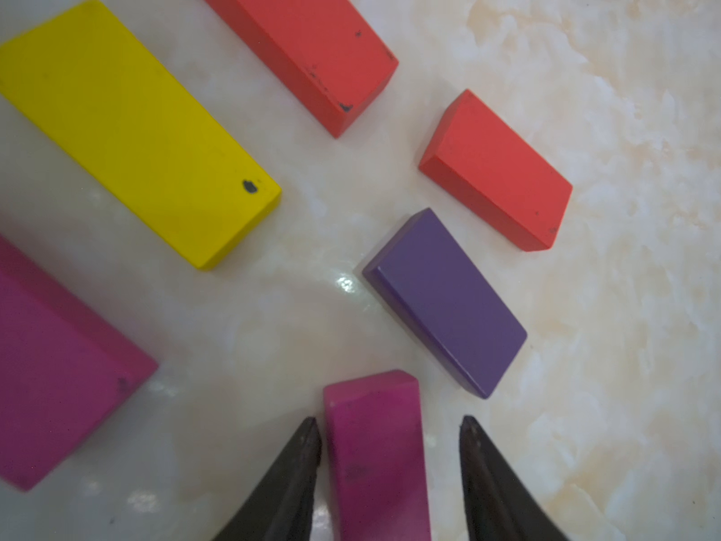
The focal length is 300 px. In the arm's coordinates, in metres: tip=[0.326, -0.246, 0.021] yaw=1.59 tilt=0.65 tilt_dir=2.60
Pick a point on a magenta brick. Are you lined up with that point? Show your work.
Magenta brick: at (378, 449)
Going straight down, the gripper lands at: (391, 435)
Error right in the image ≈ -0.007 m
Error up in the image ≈ 0.002 m
Image right, in the arm's axes = (cos(yaw), sin(yaw)) = (cos(1.59), sin(1.59)) = (-0.019, 1.000)
Image up, in the arm's axes = (-sin(yaw), cos(yaw)) = (-1.000, -0.019)
Move = error right × image right + error up × image up = -0.007 × (-0.019, 1.000) + 0.002 × (-1.000, -0.019) = (-0.002, -0.007) m
Target = tip + move = (0.326, -0.246) + (-0.002, -0.007) = (0.324, -0.253) m
Distance to move = √((-0.002)² + (-0.007)²) = 0.007 m
Lined up (within 0.02 m)? 0.007 < 0.02, so yes
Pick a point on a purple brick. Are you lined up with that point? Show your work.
Purple brick: at (448, 305)
Going straight down, the gripper lands at: (391, 435)
Error right in the image ≈ 0.020 m
Error up in the image ≈ 0.038 m
Image right, in the arm's axes = (cos(yaw), sin(yaw)) = (cos(1.59), sin(1.59)) = (-0.019, 1.000)
Image up, in the arm's axes = (-sin(yaw), cos(yaw)) = (-1.000, -0.019)
Move = error right × image right + error up × image up = 0.020 × (-0.019, 1.000) + 0.038 × (-1.000, -0.019) = (-0.038, 0.019) m
Target = tip + move = (0.326, -0.246) + (-0.038, 0.019) = (0.288, -0.227) m
Distance to move = √((-0.038)² + 0.019²) = 0.042 m
Lined up (within 0.02 m)? 0.042 ≥ 0.02, so no
